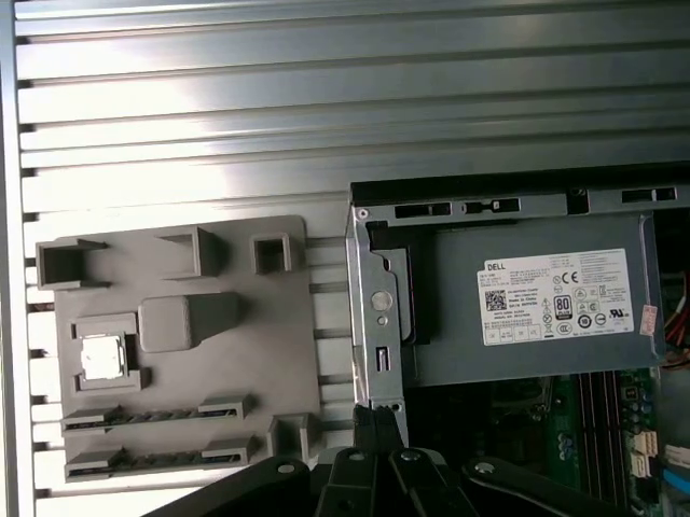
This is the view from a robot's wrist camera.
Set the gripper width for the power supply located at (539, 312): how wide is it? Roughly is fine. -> 8 centimeters wide.
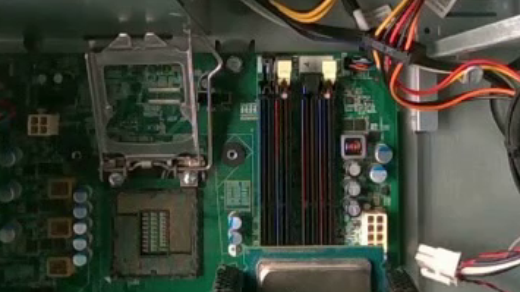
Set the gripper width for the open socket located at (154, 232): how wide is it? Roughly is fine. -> 4 centimeters wide.
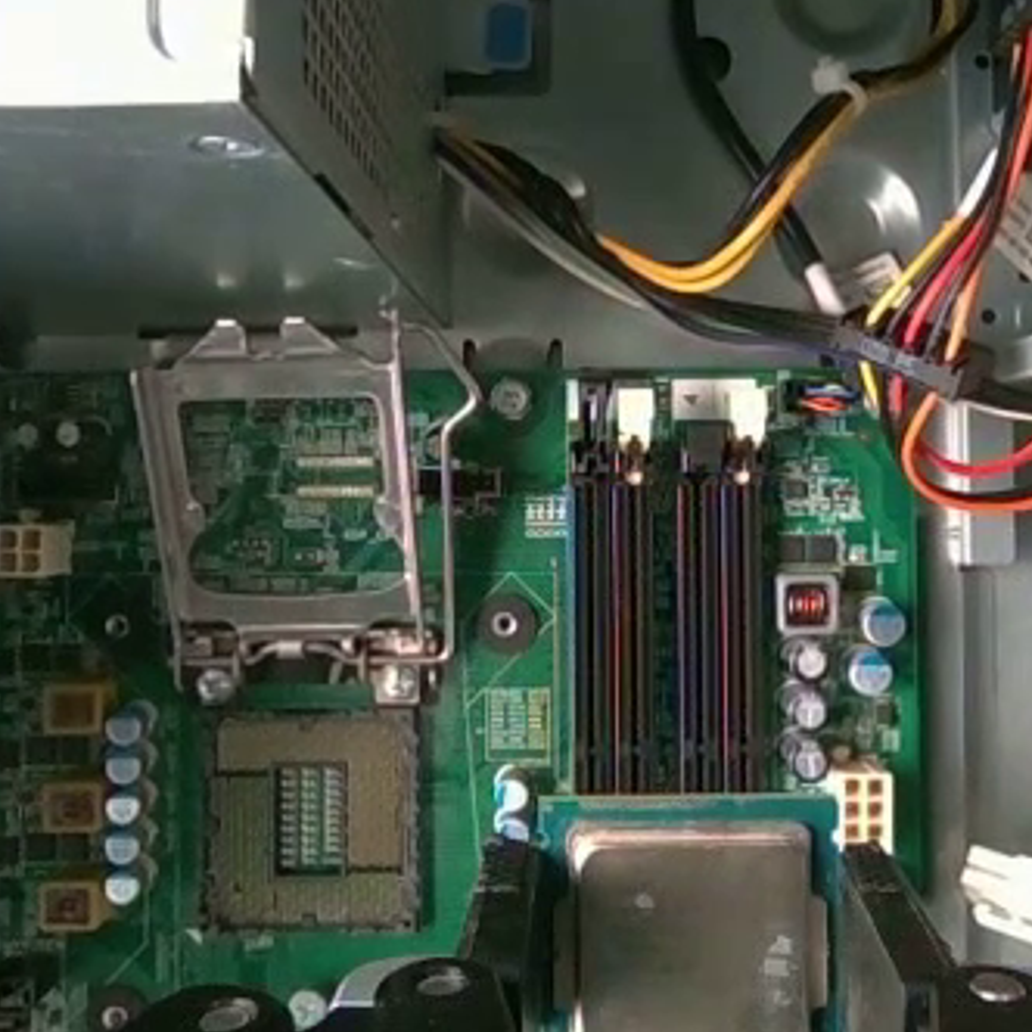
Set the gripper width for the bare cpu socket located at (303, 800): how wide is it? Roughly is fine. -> 4 centimeters wide.
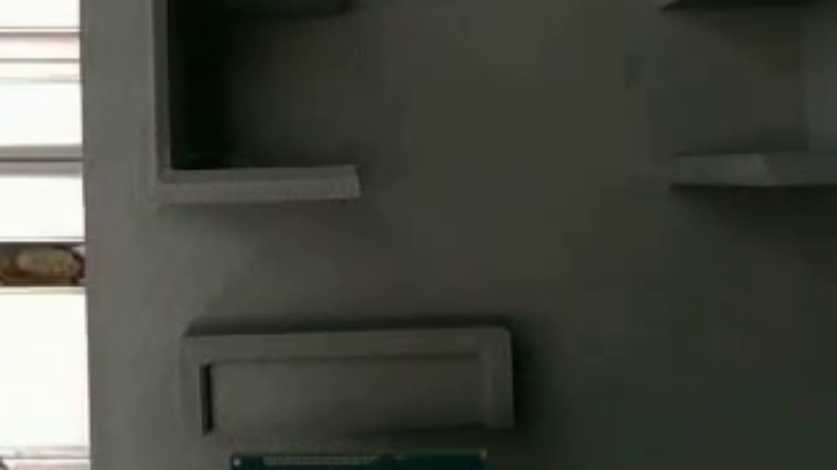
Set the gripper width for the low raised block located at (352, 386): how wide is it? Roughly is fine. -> 2 centimeters wide.
